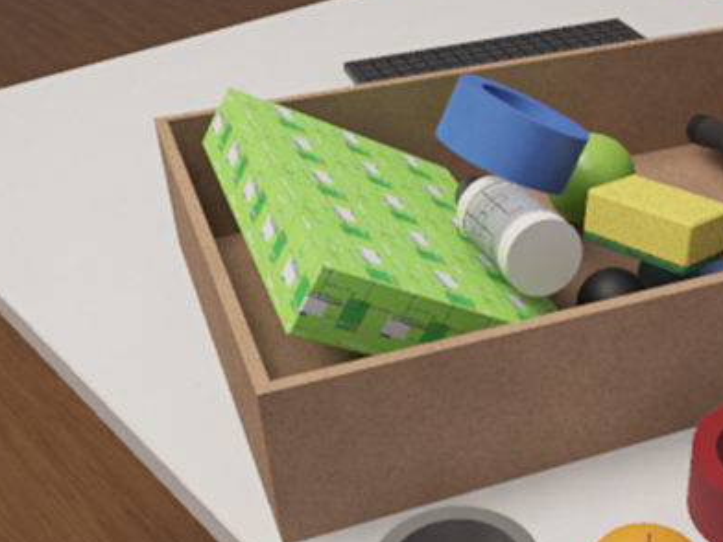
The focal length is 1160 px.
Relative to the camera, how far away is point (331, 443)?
697 mm

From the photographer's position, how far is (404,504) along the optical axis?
0.74 meters

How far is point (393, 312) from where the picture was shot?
0.74 metres

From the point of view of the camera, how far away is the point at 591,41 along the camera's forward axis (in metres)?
1.36

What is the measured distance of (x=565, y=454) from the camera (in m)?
0.76

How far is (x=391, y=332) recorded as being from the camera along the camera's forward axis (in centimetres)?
74.9

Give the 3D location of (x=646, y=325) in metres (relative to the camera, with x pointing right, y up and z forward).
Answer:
(0.181, -0.034, 0.723)

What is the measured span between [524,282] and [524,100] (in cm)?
20.0

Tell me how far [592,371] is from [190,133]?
1.421ft

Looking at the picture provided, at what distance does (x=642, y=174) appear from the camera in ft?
3.62

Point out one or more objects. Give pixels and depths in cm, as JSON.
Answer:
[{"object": "sponge", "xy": [659, 223], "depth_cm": 80.8}, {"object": "box", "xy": [355, 233], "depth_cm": 78.5}]

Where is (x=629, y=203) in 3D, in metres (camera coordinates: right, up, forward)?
(0.193, 0.049, 0.825)

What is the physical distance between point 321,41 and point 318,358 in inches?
26.20

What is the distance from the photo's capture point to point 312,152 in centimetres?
90.2
